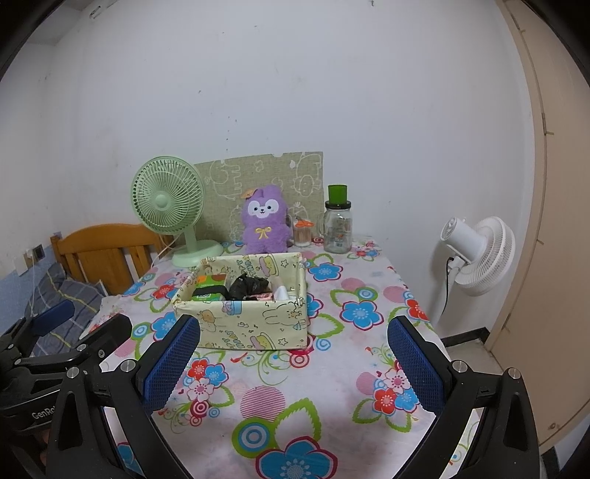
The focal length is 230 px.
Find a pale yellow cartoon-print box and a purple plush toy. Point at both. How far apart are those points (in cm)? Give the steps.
Pale yellow cartoon-print box: pixel (230, 325), depth ~ 30.3 cm
Purple plush toy: pixel (267, 233), depth ~ 63.0 cm
Gap across the image ~ 15.7 cm
Depth gap = 63.0 - 30.3 = 32.7 cm
Straight-line distance = sqrt(gap across the image**2 + depth gap**2) = sqrt(15.7**2 + 32.7**2) = 36.3 cm
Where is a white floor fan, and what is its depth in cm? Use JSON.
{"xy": [484, 248], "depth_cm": 54.8}
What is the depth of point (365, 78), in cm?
54.6
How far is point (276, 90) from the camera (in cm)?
58.0
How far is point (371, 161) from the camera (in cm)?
66.5
